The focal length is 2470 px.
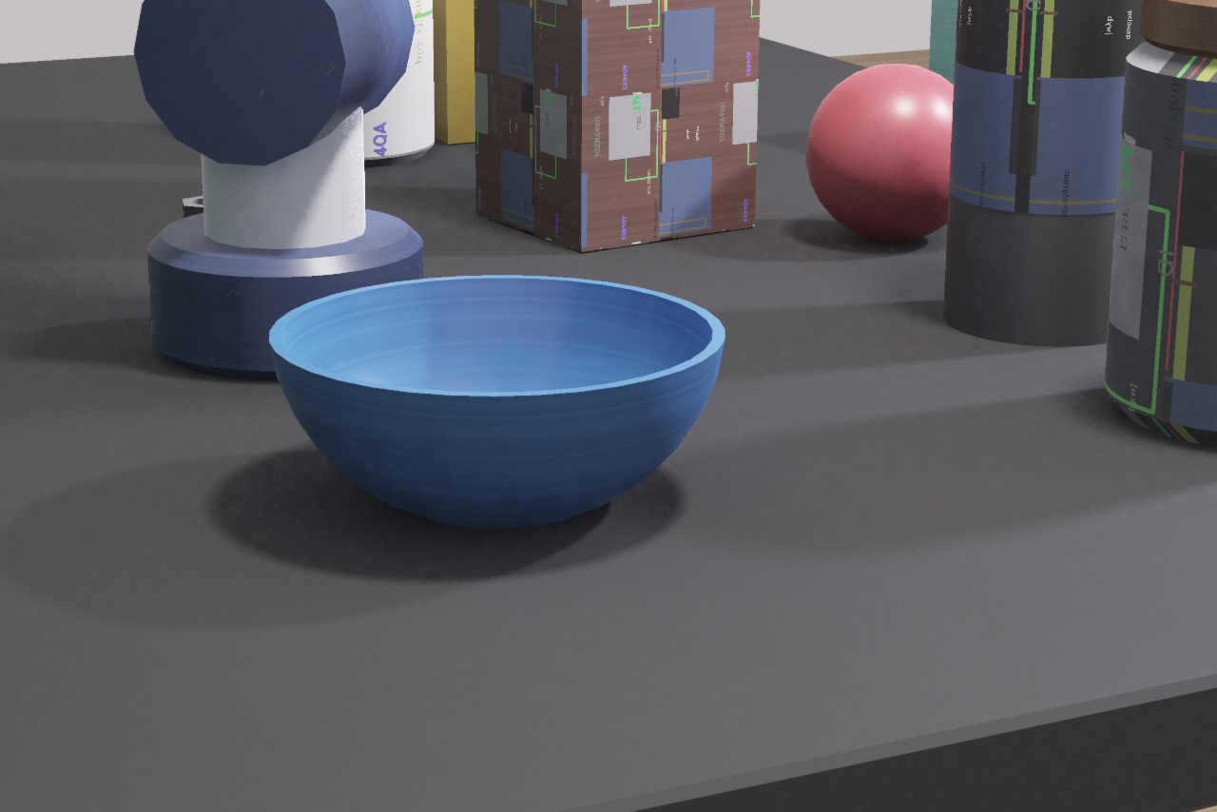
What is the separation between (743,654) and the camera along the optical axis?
0.507 m

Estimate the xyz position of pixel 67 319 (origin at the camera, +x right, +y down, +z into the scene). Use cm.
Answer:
(-16.6, -2.7, 75.7)

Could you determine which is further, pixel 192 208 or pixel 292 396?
pixel 192 208

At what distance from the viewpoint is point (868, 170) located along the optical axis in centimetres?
82.9

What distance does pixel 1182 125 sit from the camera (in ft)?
2.035

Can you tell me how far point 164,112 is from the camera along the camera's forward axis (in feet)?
2.233

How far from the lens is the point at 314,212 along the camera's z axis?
696 millimetres

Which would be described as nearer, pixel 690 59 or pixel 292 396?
pixel 292 396

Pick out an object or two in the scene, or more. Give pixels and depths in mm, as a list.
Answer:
- bowl [497, 350]: 638 mm

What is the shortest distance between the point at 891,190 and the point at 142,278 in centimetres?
25.0

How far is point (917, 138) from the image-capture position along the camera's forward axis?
0.826 m

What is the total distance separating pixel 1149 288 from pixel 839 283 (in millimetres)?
178

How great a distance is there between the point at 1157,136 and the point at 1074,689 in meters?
0.191

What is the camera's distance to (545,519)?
57.2 cm

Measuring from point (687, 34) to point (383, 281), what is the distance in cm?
19.5

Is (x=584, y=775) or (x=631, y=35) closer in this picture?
(x=584, y=775)

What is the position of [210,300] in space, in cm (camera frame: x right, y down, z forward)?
(-11.1, -2.9, 68.7)

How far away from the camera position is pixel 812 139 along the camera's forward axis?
2.781ft
